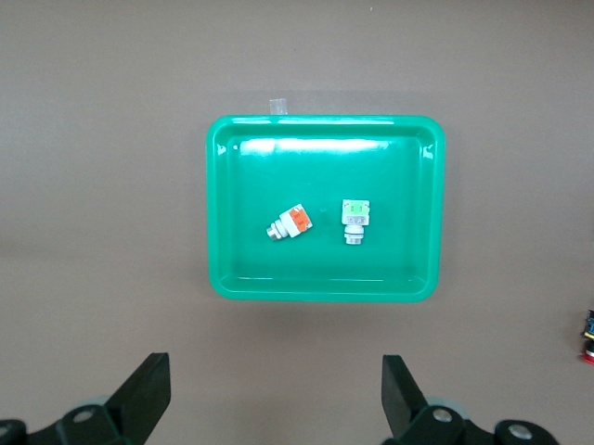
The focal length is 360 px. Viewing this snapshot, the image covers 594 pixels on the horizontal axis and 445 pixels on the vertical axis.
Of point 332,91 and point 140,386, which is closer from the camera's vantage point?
point 140,386

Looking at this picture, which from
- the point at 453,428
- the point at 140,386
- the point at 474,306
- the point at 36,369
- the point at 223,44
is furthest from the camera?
the point at 36,369

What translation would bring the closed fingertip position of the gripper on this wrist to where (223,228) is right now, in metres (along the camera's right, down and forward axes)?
(-0.102, -0.059, 0.363)

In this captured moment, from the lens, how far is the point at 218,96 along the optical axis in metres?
0.520

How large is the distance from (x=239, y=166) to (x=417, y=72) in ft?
0.942

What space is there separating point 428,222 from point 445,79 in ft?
0.675

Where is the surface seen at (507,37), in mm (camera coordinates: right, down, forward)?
(290, -265, 498)

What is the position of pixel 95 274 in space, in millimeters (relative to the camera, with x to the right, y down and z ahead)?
(-320, 76, 558)

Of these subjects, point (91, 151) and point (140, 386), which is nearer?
point (140, 386)

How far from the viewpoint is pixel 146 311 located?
1.846ft

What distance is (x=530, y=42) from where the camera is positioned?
19.61 inches

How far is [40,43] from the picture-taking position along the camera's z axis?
51.9 centimetres

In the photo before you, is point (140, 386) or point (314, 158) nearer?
point (140, 386)

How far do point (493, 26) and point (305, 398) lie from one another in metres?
0.616

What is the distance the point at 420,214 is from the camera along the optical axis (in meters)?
0.525

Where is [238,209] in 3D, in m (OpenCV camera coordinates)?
(-0.093, -0.025, 0.540)

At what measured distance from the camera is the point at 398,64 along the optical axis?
507 mm

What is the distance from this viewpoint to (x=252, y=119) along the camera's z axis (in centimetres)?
49.7

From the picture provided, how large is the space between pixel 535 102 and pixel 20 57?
2.446 ft

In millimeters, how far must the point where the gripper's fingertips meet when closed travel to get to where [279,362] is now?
430

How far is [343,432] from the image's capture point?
576 millimetres

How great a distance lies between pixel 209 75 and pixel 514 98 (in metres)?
0.438

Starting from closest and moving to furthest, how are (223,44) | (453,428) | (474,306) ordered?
(453,428), (223,44), (474,306)

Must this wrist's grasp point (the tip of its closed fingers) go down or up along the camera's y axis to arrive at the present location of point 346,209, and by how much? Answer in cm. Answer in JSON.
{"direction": "up", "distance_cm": 8.6}

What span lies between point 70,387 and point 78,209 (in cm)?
29.4

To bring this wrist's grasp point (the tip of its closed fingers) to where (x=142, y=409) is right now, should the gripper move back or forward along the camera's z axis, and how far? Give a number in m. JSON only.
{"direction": "back", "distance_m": 0.041}

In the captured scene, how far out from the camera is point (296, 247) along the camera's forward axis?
545mm
